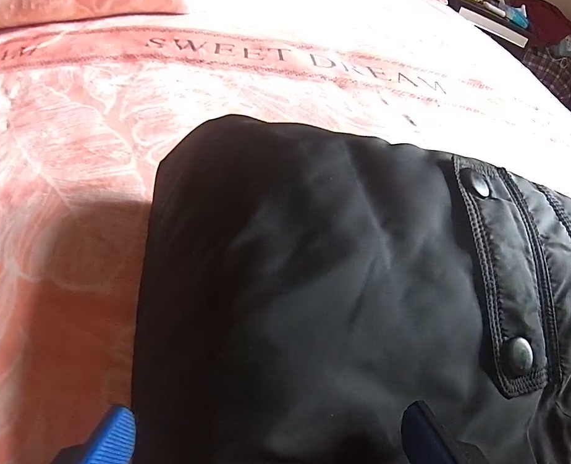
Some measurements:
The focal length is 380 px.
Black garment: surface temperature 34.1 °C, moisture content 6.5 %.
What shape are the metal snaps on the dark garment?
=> The metal snaps are round.
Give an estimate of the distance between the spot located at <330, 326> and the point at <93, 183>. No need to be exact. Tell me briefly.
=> Close to 0.22 meters.
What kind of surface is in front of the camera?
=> A bed with a patterned cover
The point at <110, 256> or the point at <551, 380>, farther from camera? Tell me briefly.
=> Looks like the point at <110, 256>.
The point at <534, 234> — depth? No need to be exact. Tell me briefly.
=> 0.16 meters.
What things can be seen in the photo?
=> A folded black garment, pink and white bedding, blue and dark gripper tips, some items in the background
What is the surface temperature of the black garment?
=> 34.1 °C
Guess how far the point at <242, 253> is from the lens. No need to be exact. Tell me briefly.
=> Roughly 0.14 meters from the viewpoint.
